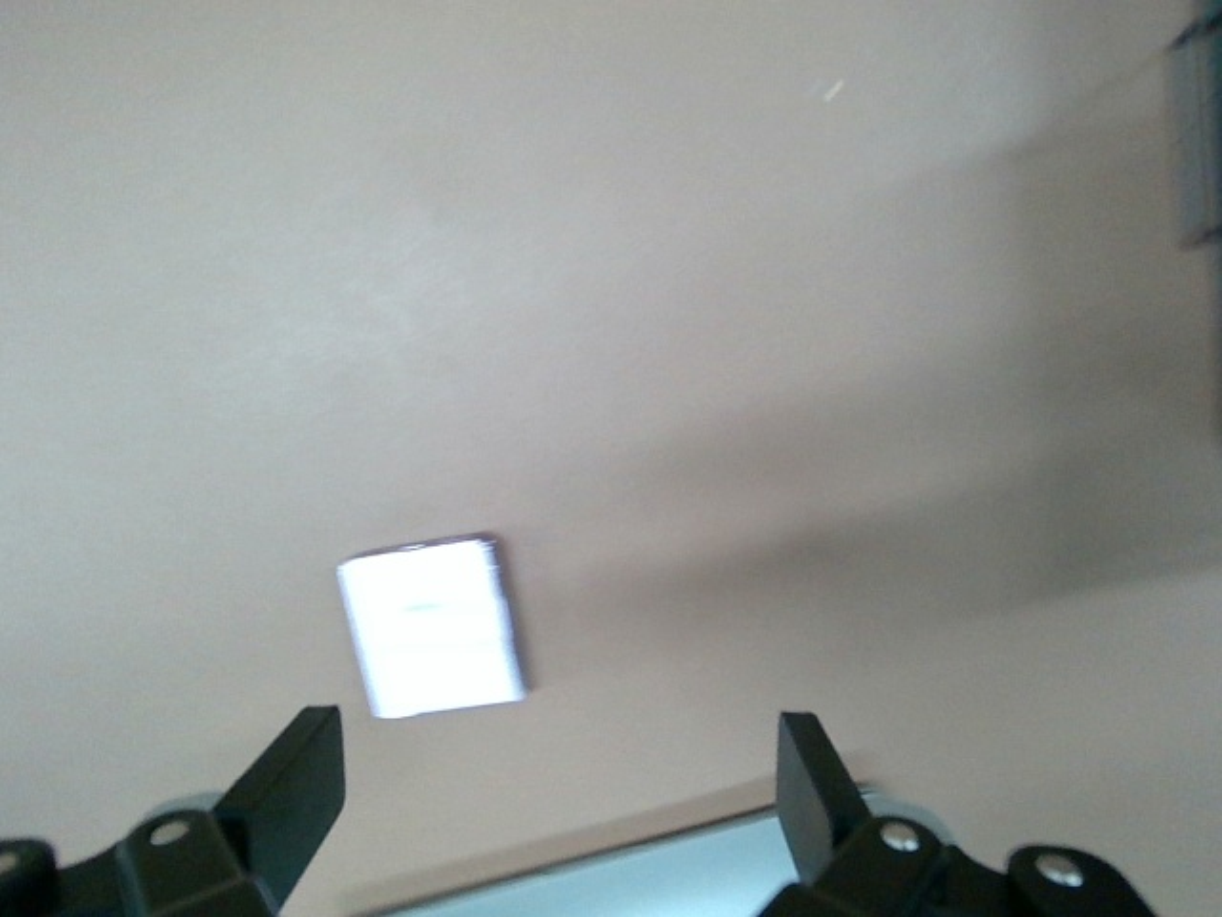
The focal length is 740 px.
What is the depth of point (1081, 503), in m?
0.357
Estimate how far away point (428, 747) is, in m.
0.385
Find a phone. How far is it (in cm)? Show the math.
Location: (432, 625)
Edges: (415, 545), (447, 708)
Size in the image = √((447 − 415)² + (708 − 545)²) = 166 px
Real size ≈ 8.7 cm
Distance = focal length × real size ÷ size in the image = 740 × 8.7 ÷ 166 = 38.8 cm
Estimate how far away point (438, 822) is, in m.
0.391
